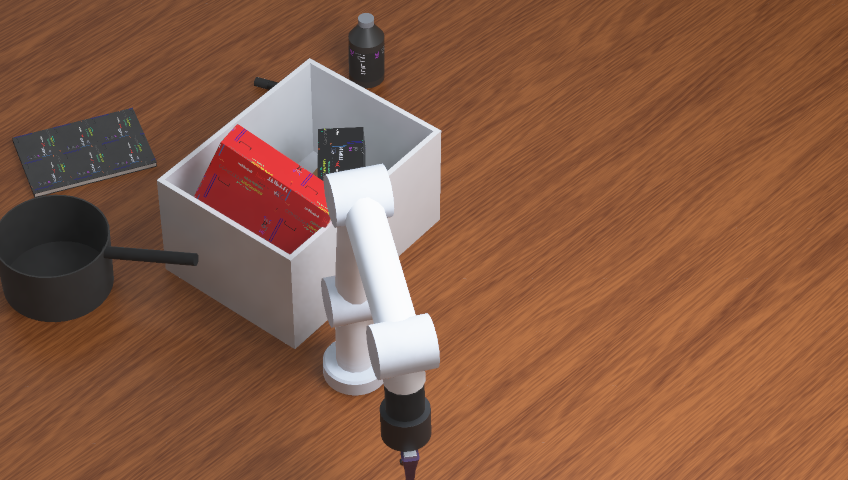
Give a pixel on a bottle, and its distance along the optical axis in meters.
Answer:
(366, 53), 4.524 meters

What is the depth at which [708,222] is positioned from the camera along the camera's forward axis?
434.5cm

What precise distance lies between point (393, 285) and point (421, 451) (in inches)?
18.27

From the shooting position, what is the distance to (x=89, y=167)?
173.90 inches

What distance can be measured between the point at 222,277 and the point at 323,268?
7.51 inches

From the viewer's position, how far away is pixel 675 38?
469.3 centimetres

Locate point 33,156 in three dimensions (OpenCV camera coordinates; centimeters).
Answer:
(-71.8, -15.4, 443.6)

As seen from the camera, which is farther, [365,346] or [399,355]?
[365,346]

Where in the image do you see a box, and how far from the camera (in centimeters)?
(264, 191), 403.3 centimeters

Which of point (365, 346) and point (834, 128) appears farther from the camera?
point (834, 128)

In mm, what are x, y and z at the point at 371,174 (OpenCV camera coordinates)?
(-81, -100, 3701)

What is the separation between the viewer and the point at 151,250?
4106 mm

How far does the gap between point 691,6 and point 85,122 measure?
1.212 m

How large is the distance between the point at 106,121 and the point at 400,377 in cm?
115.5

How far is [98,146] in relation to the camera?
445.6 cm

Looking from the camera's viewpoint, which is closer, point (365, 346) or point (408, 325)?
point (408, 325)

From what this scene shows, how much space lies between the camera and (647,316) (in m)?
4.185

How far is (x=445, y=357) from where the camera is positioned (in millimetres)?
4116

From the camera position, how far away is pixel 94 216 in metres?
4.218
